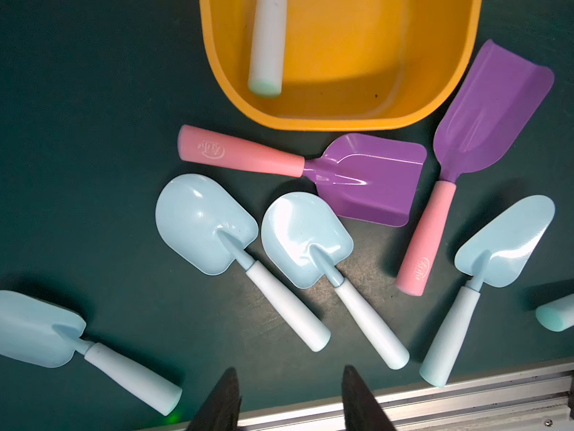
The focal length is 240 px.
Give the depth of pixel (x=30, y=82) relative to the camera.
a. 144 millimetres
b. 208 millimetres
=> b.
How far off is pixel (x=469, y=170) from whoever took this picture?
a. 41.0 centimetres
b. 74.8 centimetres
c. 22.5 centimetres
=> c.
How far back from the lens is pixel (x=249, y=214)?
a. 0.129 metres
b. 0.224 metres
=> b.
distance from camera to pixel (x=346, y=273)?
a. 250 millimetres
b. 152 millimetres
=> a.
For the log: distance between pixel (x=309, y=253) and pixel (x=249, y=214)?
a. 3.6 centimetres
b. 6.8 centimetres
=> b.
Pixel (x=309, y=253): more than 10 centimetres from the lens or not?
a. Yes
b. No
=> a.
